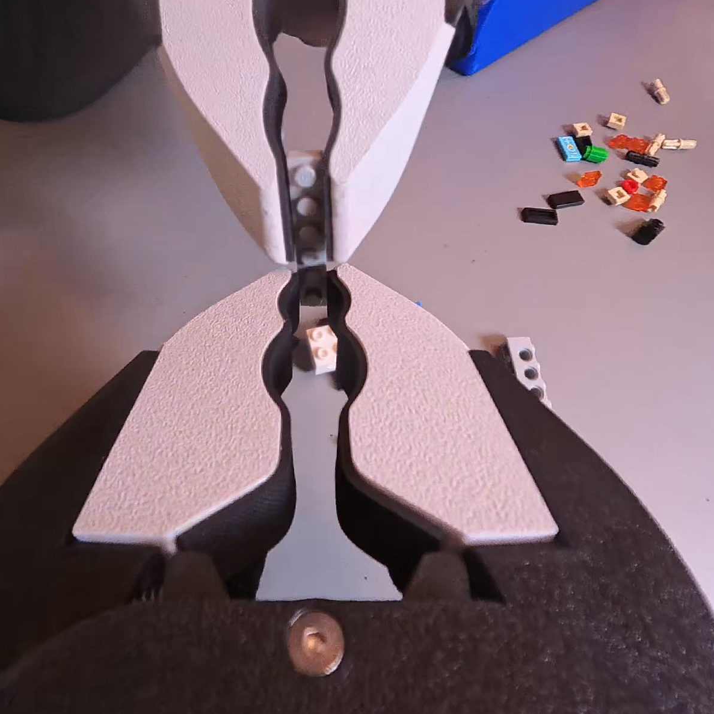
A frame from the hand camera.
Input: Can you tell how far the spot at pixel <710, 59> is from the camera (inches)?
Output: It's 12.2 in away.
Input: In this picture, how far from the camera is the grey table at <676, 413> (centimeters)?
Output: About 21.3 cm from the camera.
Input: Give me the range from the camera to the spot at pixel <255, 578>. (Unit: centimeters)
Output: 17.0 cm from the camera.
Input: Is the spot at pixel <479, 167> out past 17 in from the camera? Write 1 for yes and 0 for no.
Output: 0
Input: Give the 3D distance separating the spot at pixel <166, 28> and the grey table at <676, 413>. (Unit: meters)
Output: Approximately 0.227 m.
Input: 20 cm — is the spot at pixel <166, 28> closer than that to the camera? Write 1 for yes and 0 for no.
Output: 1
